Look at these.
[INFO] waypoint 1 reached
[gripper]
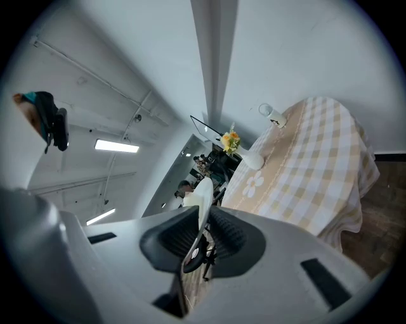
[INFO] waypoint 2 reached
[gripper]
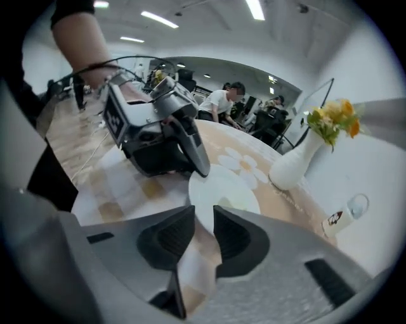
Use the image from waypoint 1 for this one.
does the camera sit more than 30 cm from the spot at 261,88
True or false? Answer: True
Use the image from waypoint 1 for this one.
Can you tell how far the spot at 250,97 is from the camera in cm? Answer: As far as I can tell, the spot at 250,97 is 74 cm from the camera.
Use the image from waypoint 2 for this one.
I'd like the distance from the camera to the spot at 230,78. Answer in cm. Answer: The range from the camera to the spot at 230,78 is 322 cm.
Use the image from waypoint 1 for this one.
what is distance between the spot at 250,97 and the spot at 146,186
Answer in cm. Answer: The distance of the spot at 250,97 from the spot at 146,186 is about 462 cm.
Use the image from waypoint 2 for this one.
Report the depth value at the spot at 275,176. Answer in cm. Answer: The estimated depth of the spot at 275,176 from the camera is 26 cm.
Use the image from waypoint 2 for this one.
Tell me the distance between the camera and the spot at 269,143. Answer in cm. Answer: The distance between the lens and the spot at 269,143 is 146 cm.
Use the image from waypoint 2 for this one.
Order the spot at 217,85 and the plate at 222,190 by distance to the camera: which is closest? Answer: Depth-wise, of the spot at 217,85 and the plate at 222,190, the nearer is the plate at 222,190.
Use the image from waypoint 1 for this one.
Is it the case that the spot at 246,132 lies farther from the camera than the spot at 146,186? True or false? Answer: False
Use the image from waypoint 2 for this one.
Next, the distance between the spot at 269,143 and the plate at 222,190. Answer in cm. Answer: Measured in 3D, the distance from the spot at 269,143 to the plate at 222,190 is 173 cm.
